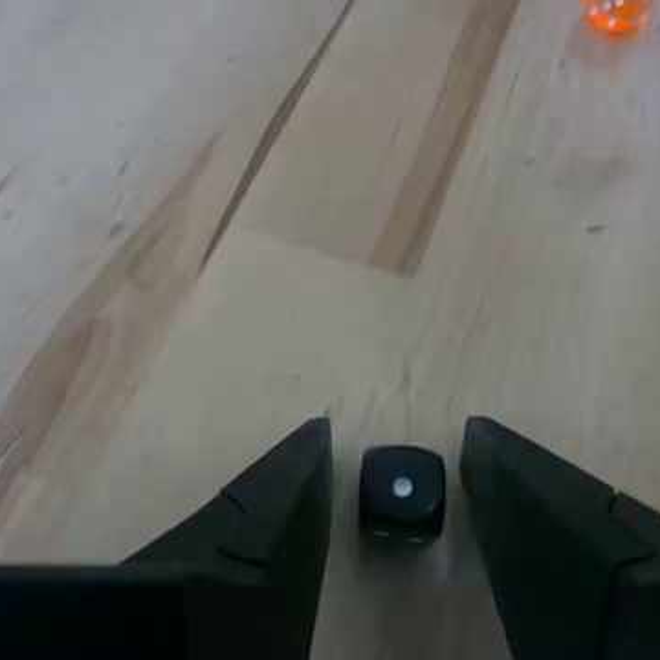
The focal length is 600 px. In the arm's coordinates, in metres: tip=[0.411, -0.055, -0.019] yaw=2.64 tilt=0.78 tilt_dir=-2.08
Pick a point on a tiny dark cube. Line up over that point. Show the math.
Tiny dark cube: at (404, 473)
Where the gripper would land: (403, 442)
Error right in the image ≈ -0.001 m
Error up in the image ≈ -0.009 m
Image right, in the arm's axes = (cos(yaw), sin(yaw)) = (cos(2.64), sin(2.64)) = (-0.877, 0.481)
Image up, in the arm's axes = (-sin(yaw), cos(yaw)) = (-0.481, -0.877)
Move = error right × image right + error up × image up = -0.001 × (-0.877, 0.481) + (-0.009) × (-0.481, -0.877) = (0.005, 0.007) m
New position = tip + move = (0.411, -0.055) + (0.005, 0.007) = (0.416, -0.048) m
Distance to move = √(0.005² + 0.007²) = 0.009 m
Lined up already (within 0.02 m)? 0.009 < 0.02, so yes
